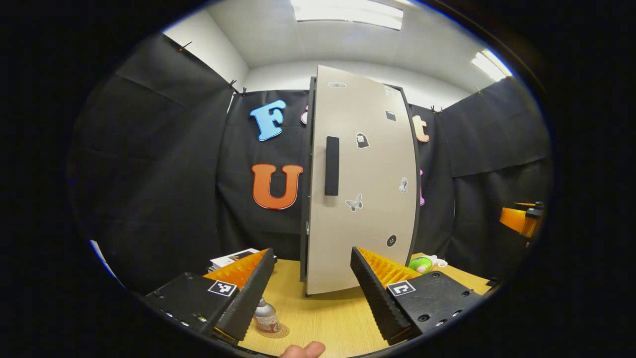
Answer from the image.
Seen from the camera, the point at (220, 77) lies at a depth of 77 centimeters.
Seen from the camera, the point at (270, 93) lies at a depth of 106 centimeters.
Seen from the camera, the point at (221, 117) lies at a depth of 85 centimeters.
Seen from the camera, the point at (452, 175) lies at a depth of 83 centimeters.
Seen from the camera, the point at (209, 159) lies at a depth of 79 centimeters.
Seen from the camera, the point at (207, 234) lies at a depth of 71 centimeters.
